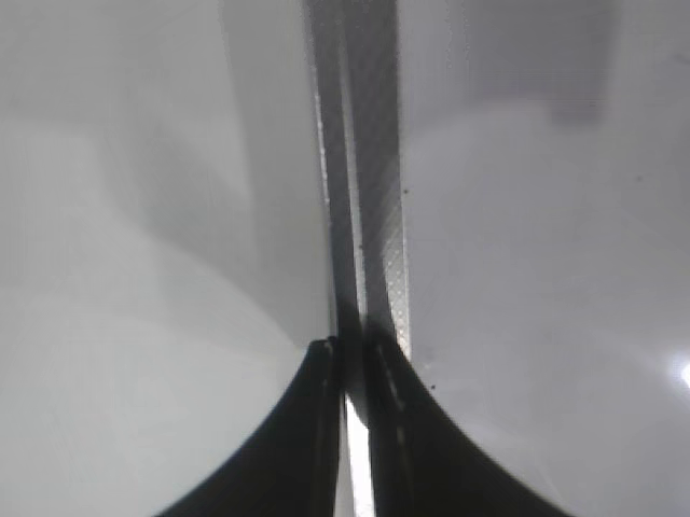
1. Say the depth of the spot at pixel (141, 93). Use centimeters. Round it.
10
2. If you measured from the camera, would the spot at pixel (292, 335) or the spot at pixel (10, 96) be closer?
spot at pixel (10, 96)
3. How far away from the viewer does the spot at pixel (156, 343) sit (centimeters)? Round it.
12
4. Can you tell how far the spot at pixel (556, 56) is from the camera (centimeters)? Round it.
10
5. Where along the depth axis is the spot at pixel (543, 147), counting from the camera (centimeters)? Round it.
11
